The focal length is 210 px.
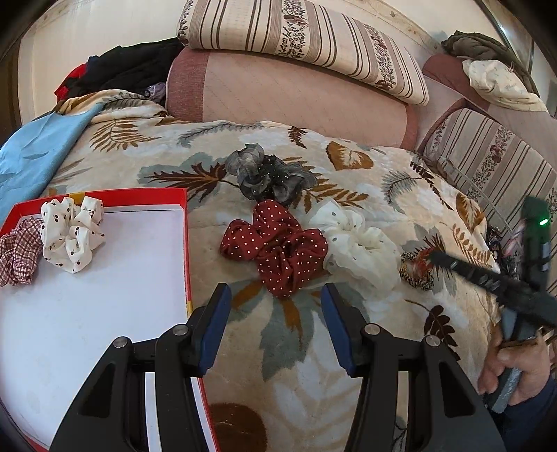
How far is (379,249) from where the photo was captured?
0.22m

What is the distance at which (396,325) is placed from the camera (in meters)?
0.19

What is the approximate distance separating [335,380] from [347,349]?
0.10 meters

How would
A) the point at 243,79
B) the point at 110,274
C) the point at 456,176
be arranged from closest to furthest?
1. the point at 110,274
2. the point at 243,79
3. the point at 456,176

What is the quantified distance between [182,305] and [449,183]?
76.7 centimetres

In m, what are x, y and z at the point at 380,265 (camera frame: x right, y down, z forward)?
(0.102, 0.032, 0.193)

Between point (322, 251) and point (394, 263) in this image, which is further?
point (394, 263)

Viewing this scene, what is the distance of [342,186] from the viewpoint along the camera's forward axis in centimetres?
33.1

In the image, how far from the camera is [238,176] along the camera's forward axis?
21.3 cm

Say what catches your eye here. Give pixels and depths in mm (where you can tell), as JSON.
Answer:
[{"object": "red dotted scrunchie", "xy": [279, 247], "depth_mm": 183}, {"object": "checked scrunchie", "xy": [16, 254]}, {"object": "white spotted scrunchie", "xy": [71, 236]}, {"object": "red box", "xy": [186, 243], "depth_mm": 163}, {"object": "gray scrunchie", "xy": [268, 176], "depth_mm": 228}]

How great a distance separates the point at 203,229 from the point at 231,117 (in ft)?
1.22

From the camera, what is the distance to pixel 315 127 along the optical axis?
1.690ft

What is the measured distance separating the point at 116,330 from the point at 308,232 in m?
0.18

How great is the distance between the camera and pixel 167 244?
0.18m

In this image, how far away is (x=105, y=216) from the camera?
0.580ft

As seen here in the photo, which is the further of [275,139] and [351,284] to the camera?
[275,139]

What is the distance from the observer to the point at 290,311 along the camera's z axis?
17.7cm

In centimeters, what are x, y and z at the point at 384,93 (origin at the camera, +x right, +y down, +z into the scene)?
(32.8, -42.6, 49.2)
